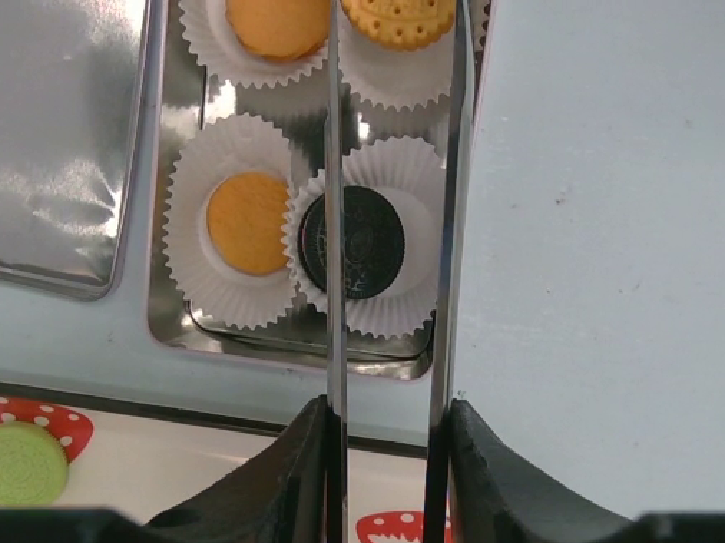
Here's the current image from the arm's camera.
Input: would the gripper's fingertips end up short of the black cookie seen at x=357, y=241 after going 0.08 meters forward?
Output: Yes.
Input: quick one: does the open tin seen at x=171, y=308 move right or left to get to the black cookie seen at x=357, y=241?
Output: right
Input: To line up sideways with the green cookie seen at x=16, y=463, should the gripper move to the left or to the right?
Output: left
Input: Which direction on screen, down or up, brings the green cookie seen at x=16, y=463 to the open tin seen at x=171, y=308?
Output: up
Input: In this photo, which way must the green cookie seen at x=16, y=463 travel vertically to reach the black cookie seen at x=357, y=241: up or down?
Output: up
